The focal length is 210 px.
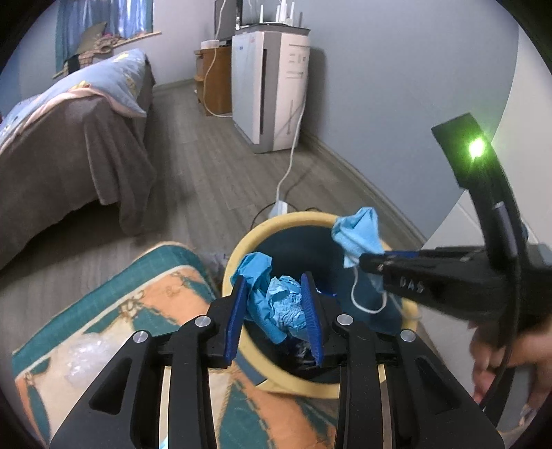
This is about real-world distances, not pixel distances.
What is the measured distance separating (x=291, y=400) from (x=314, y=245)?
0.239m

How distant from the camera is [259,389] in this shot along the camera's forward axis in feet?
0.597

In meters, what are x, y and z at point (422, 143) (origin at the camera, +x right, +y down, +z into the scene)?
(0.424, -0.246, 0.475)

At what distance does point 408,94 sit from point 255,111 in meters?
0.597

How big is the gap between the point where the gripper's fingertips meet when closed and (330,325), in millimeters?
58

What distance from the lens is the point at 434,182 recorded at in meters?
0.482

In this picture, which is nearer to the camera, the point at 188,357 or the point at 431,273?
the point at 188,357

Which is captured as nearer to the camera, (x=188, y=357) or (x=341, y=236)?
(x=188, y=357)

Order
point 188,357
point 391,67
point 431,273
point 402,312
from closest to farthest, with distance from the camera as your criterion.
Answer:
point 188,357 → point 431,273 → point 402,312 → point 391,67

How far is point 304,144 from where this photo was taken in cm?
102.2

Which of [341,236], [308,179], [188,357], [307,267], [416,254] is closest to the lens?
[188,357]

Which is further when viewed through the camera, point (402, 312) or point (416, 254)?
point (402, 312)

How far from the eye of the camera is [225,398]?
0.564ft

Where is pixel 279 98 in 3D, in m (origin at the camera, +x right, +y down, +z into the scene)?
(0.015, -0.541, 0.768)

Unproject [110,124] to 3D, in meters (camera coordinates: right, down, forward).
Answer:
(-0.465, -0.289, 0.405)

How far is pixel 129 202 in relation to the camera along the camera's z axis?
1.791ft

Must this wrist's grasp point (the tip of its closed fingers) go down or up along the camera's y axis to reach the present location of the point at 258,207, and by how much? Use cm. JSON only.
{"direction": "up", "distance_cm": 10.3}

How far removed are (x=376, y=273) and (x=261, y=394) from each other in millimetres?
174

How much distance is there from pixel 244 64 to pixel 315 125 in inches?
17.17

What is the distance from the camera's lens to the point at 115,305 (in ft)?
0.721

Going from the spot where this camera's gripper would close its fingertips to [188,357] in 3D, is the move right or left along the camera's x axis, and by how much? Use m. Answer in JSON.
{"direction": "left", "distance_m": 0.028}

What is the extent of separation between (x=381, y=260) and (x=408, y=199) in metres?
0.570

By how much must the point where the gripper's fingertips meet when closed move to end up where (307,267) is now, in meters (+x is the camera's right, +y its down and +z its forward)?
(0.058, 0.039, 0.260)

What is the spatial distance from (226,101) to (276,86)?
69.1cm

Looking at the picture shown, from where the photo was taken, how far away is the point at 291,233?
31.7 cm

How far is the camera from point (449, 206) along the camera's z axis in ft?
1.496

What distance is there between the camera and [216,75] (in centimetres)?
106.3
